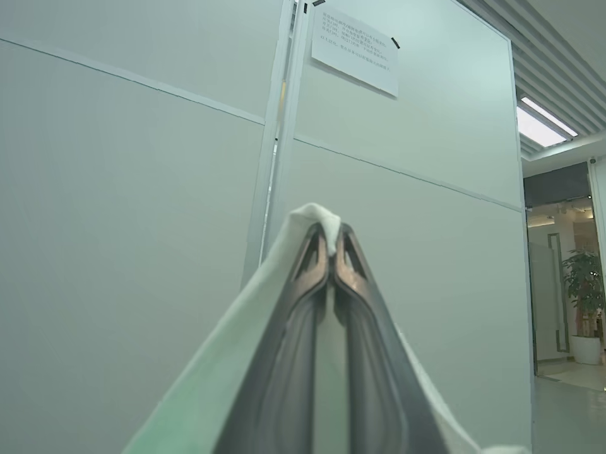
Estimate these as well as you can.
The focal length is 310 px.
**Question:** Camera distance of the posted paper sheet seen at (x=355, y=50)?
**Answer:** 78.5cm.

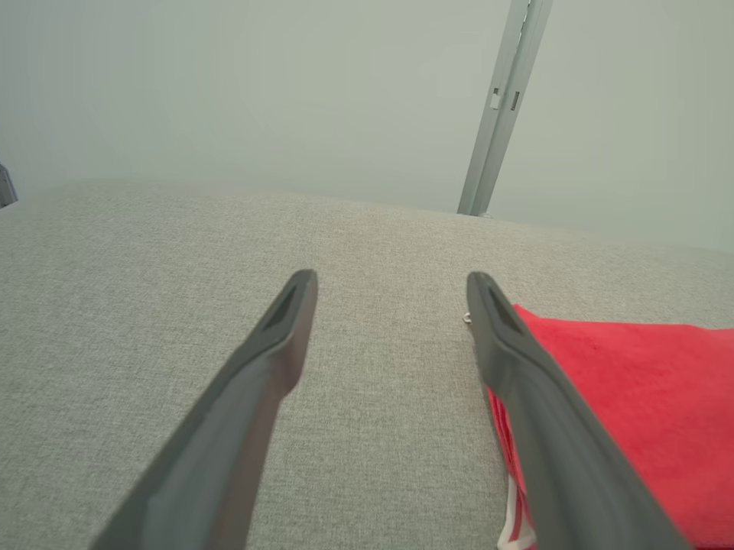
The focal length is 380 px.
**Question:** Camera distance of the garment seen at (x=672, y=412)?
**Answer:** 20.6cm.

